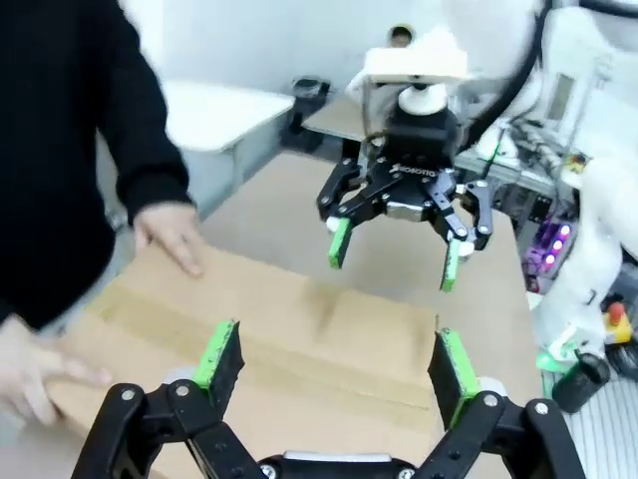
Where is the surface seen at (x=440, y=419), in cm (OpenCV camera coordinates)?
(14.0, 20.3, 37.1)

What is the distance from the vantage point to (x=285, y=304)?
14.13 inches

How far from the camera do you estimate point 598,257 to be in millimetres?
525

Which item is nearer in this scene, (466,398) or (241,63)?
(466,398)

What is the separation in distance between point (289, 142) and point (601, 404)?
3058mm

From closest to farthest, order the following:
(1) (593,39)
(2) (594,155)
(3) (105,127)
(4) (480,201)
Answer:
1. (4) (480,201)
2. (3) (105,127)
3. (2) (594,155)
4. (1) (593,39)

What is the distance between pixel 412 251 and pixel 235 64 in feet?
7.394

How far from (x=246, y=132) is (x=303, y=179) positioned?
0.363m

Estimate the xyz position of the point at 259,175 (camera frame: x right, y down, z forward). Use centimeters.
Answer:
(-13.5, -15.9, 80.8)

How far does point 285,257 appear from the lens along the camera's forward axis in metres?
0.583

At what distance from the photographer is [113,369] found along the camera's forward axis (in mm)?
269

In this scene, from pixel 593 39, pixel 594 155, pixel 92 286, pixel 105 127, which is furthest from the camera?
pixel 593 39

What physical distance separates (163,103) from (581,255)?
0.763m

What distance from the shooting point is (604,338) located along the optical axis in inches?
22.79

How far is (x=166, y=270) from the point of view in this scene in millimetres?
377

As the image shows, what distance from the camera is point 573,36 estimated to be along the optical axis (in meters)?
2.208

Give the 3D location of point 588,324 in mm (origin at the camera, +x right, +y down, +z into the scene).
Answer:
(547, 162, 579)

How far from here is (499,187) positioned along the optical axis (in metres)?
1.603

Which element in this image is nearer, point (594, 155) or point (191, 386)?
point (191, 386)

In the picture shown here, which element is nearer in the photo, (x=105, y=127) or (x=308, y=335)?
(x=308, y=335)

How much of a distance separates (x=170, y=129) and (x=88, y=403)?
3.178ft

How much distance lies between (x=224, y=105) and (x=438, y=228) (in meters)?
1.177

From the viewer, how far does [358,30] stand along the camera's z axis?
285.8 centimetres
